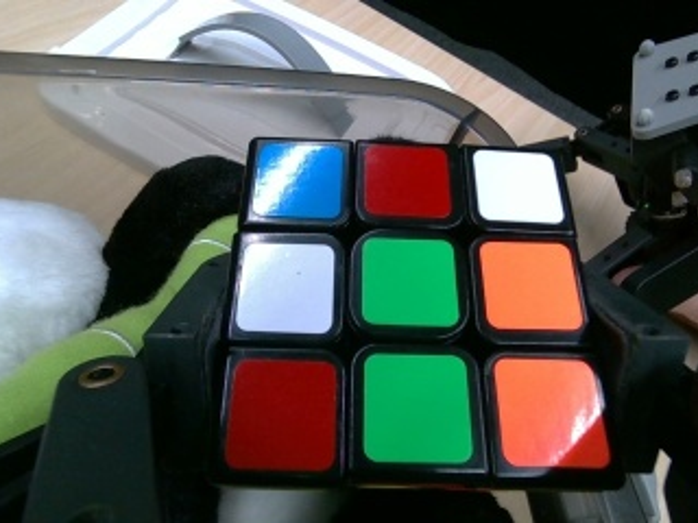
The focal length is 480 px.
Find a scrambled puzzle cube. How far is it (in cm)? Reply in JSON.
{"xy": [411, 312], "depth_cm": 8.1}
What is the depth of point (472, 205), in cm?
9.0
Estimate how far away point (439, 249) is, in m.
0.086
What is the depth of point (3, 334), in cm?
10.3
